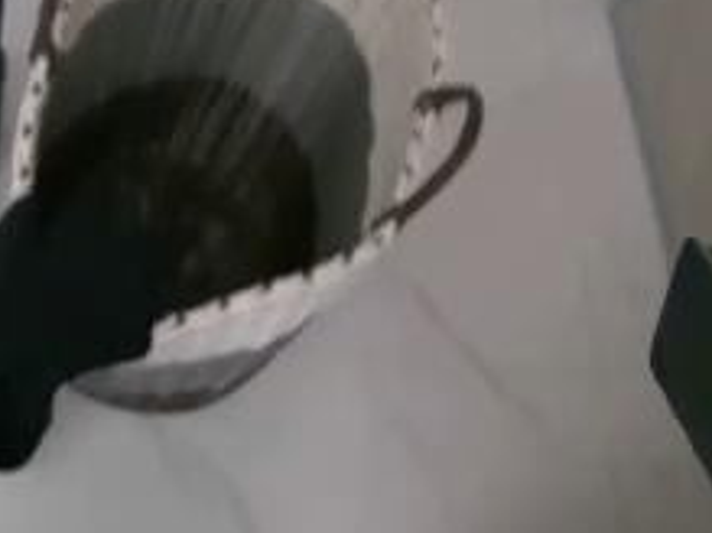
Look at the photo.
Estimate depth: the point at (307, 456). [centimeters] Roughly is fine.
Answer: 121 centimeters.
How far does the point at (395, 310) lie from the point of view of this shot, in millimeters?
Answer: 1339 millimeters.
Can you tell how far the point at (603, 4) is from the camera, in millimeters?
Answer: 1703 millimeters.
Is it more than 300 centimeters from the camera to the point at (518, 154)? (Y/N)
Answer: N.
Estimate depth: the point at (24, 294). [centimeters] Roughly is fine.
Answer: 70 centimeters.
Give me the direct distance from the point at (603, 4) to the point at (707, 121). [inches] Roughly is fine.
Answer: 11 inches.
